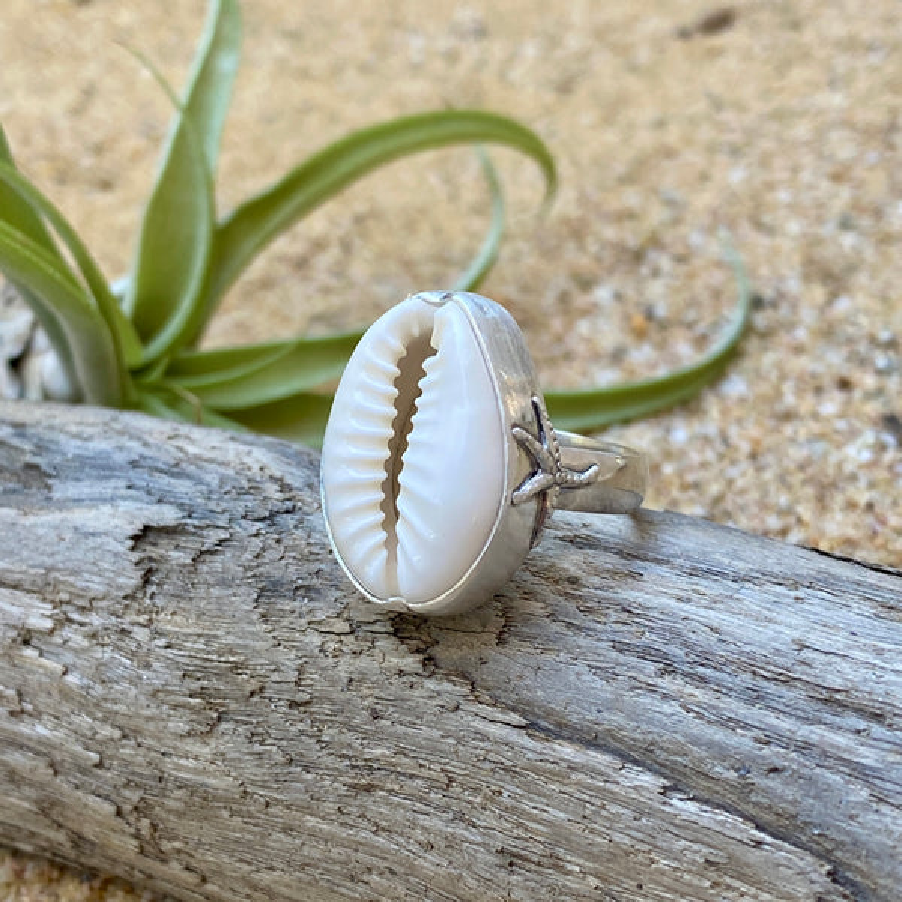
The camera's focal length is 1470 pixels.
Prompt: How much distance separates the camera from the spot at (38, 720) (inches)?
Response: 4.3 in.

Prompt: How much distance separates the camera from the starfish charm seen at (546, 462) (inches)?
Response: 4.0 in.

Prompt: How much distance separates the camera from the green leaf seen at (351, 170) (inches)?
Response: 5.8 in.

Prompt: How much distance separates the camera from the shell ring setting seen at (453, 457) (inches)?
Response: 3.9 in.

